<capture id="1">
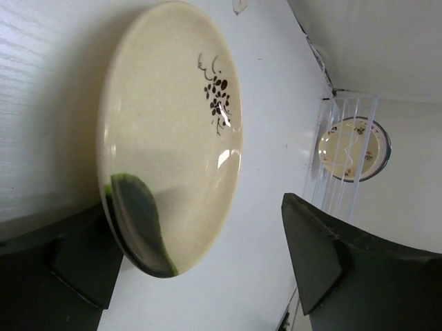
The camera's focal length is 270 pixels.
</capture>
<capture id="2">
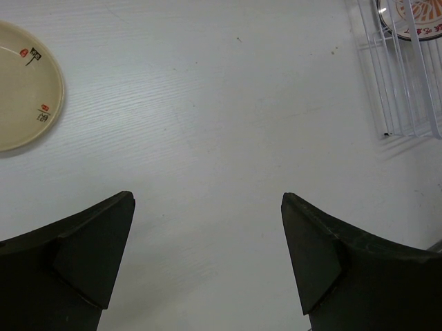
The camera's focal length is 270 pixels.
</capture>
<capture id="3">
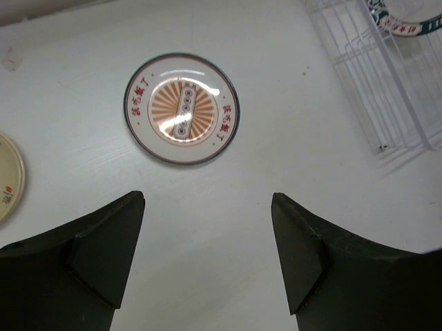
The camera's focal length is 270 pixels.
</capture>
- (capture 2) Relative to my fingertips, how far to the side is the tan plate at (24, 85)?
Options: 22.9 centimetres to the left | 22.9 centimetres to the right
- 22.9 centimetres to the left
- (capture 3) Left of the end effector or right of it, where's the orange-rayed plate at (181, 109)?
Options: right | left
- left
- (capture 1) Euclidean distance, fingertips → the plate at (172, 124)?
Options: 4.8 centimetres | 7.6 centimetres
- 4.8 centimetres
